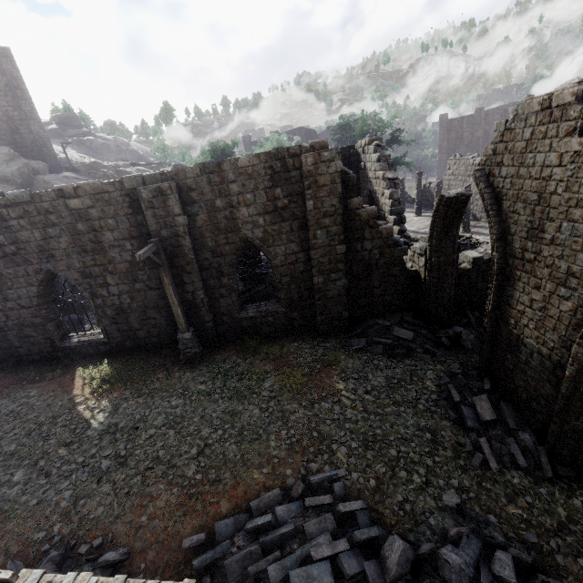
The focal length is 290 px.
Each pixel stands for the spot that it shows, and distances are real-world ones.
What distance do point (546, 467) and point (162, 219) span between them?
1260 cm

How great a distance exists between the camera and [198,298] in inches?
451

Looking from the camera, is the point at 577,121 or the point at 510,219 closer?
the point at 577,121

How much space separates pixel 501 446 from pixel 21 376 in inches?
634

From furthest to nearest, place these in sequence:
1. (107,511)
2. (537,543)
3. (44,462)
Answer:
(44,462), (107,511), (537,543)

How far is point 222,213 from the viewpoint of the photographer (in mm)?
10492

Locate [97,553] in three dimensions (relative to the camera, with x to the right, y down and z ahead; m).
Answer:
(-3.89, 5.24, 5.83)

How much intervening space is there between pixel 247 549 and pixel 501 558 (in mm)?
4535

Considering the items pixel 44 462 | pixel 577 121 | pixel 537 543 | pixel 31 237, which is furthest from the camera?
pixel 31 237

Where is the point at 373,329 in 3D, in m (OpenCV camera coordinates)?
(3.37, 1.54, 11.90)

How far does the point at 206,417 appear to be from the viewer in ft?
28.6

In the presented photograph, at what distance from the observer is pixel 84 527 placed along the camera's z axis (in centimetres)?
621

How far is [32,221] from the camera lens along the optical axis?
10.2 metres

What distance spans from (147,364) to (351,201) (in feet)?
32.8

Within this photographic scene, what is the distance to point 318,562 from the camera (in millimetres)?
5113

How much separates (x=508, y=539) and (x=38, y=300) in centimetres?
1579

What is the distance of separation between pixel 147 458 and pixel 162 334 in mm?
5611

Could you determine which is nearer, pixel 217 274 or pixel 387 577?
pixel 387 577

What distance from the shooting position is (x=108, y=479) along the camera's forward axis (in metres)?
7.14

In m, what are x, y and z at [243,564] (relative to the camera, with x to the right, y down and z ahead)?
(-0.88, 5.01, 5.35)

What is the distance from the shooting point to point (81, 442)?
8234mm

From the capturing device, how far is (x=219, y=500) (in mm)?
6605

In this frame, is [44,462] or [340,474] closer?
[340,474]
